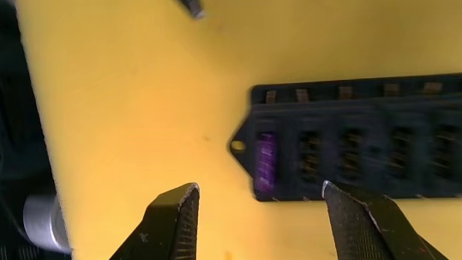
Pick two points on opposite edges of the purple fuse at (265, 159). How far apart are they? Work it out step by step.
Real span ≈ 2.1 cm
Edge pixels: (263, 191), (268, 132)
Span in pixels = √((268 − 263)² + (191 − 132)²) = 59 px
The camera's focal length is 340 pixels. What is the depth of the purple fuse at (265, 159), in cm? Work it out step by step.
Distance = focal length × real span ÷ span in pixels = 340 × 2.1 ÷ 59 = 12.1 cm
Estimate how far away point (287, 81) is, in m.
0.125
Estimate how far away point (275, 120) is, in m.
0.112
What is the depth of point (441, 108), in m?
0.103
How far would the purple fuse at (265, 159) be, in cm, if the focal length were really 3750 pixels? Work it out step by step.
Distance = focal length × real span ÷ span in pixels = 3750 × 2.1 ÷ 59 = 133.5 cm
